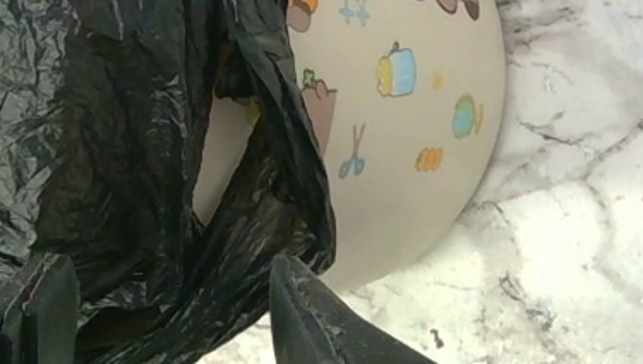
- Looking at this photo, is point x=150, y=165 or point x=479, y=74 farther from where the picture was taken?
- Point x=479, y=74, by depth.
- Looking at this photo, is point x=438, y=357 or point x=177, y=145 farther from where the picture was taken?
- Point x=438, y=357, by depth.
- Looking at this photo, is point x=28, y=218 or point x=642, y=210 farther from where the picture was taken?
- Point x=642, y=210, by depth.
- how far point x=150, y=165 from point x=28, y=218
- 3.1 centimeters
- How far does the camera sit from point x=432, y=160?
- Estimated at 29.6 centimeters.
